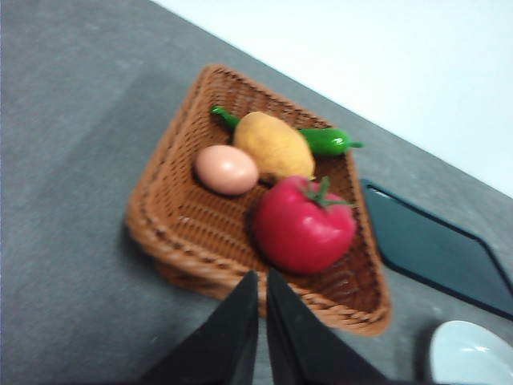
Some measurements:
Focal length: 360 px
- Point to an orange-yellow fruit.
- (273,145)
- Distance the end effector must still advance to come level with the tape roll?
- I don't see the tape roll anywhere in the frame.
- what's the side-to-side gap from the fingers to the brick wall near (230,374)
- I don't see the brick wall anywhere in the frame.
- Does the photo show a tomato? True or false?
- true
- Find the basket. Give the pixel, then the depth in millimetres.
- (169,217), 282 millimeters
